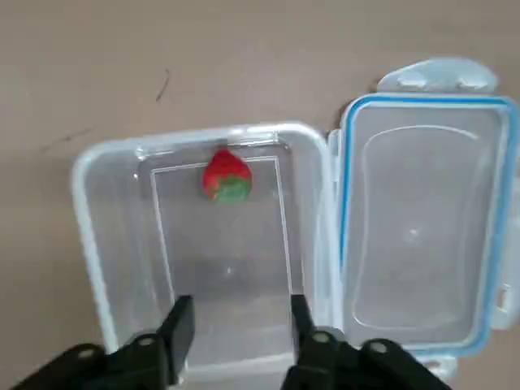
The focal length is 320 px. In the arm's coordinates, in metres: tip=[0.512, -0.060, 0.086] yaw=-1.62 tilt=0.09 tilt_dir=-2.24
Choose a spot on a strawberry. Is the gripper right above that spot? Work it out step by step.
Strawberry: at (226, 174)
Spot straight below the gripper: (242, 253)
Error right in the picture ≈ -0.009 m
Error up in the picture ≈ 0.062 m
Picture right, in the arm's axes = (cos(yaw), sin(yaw)) = (cos(-1.62), sin(-1.62)) = (-0.049, -0.999)
Picture up, in the arm's axes = (-sin(yaw), cos(yaw)) = (0.999, -0.049)
Move = error right × picture right + error up × picture up = -0.009 × (-0.049, -0.999) + 0.062 × (0.999, -0.049) = (0.062, 0.006) m
Goal = tip + move = (0.512, -0.060) + (0.062, 0.006) = (0.574, -0.054) m
Length of the move = √(0.062² + 0.006²) = 0.062 m
Lined up (within 0.02 m)? 0.062 ≥ 0.02, so no
